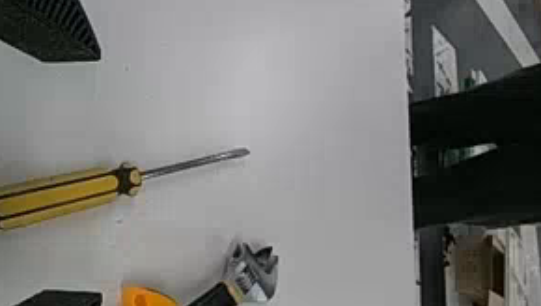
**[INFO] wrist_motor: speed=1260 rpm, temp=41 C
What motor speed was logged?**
1260 rpm

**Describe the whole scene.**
A white work surface holds a screwdriver and an adjustable wrench, with an orange item partly in view near the bottom edge. Dark gripper fingers show at the left edge. Past the edge of the surface on the right are dark shapes and a cluttered floor area.

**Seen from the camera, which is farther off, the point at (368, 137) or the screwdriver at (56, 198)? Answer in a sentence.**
Of the point at (368, 137) and the screwdriver at (56, 198), the one farther from the camera is the point at (368, 137).

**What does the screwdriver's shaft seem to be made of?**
Metal

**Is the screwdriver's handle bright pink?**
No, it's yellow and black.

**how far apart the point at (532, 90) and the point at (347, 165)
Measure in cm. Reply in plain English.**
Straight-line distance, the point at (532, 90) to the point at (347, 165): 70.7 centimetres.

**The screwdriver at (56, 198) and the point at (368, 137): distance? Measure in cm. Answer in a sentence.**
The straight-line distance between the screwdriver at (56, 198) and the point at (368, 137) is 36.0 centimetres.

